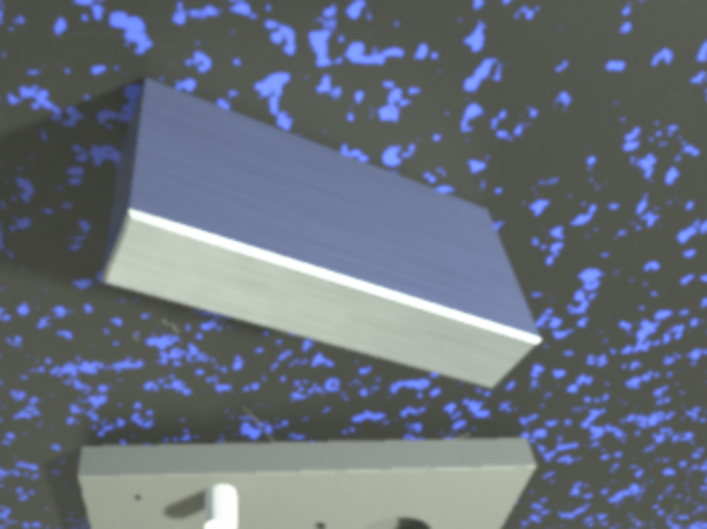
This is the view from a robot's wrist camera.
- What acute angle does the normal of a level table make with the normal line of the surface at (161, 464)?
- 88°
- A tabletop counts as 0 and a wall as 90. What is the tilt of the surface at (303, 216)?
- 90°
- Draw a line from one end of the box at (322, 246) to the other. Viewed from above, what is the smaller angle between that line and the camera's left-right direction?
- 29°
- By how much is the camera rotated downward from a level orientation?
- 48°
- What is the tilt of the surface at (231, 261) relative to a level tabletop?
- 1°
